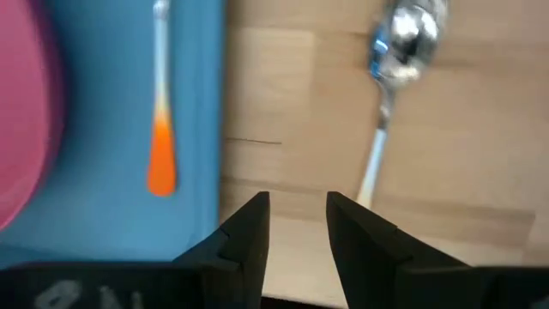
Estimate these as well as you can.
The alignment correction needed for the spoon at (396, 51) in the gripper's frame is 54 mm to the right and 55 mm up.
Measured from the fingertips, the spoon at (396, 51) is 98 mm away.
